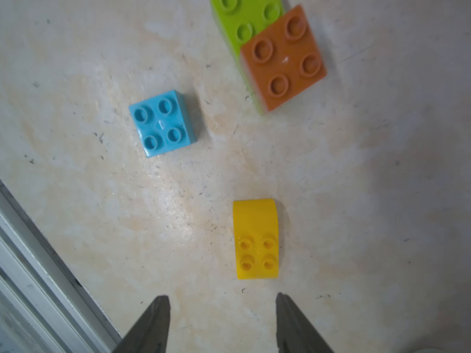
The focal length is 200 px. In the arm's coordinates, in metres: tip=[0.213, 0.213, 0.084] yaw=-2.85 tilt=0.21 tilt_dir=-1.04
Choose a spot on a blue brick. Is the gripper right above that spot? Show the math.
Blue brick: pixel (161, 119)
Spot straight below the gripper: (229, 228)
Error right in the picture ≈ -0.042 m
Error up in the picture ≈ 0.077 m
Picture right, in the arm's axes = (cos(yaw), sin(yaw)) = (cos(-2.85), sin(-2.85)) = (-0.958, -0.287)
Picture up, in the arm's axes = (-sin(yaw), cos(yaw)) = (0.287, -0.958)
Move = error right · picture right + error up · picture up = -0.042 · (-0.958, -0.287) + 0.077 · (0.287, -0.958) = (0.062, -0.062) m
New position = tip + move = (0.213, 0.213) + (0.062, -0.062) = (0.275, 0.151) m
Distance to move = √(0.062² + (-0.062)²) = 0.088 m
Lined up (within 0.02 m)? 0.088 ≥ 0.02, so no
